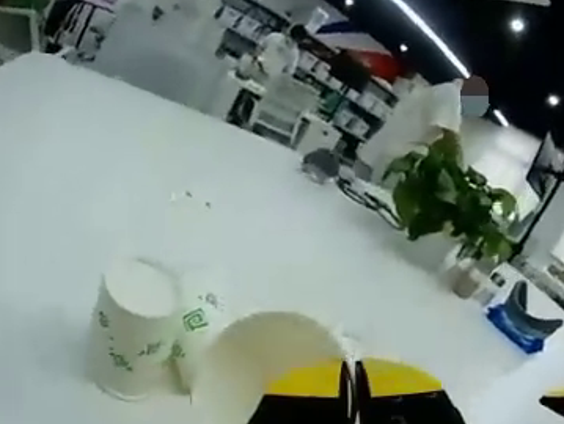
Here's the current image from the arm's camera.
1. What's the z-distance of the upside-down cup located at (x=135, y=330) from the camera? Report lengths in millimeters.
about 173mm
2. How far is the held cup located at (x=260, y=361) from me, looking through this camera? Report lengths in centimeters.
about 13.1cm
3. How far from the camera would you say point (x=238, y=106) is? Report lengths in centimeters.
about 319.0cm
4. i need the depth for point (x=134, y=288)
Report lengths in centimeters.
about 18.7cm
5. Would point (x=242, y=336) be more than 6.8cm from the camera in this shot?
yes
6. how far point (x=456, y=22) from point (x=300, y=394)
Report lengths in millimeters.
about 4800mm
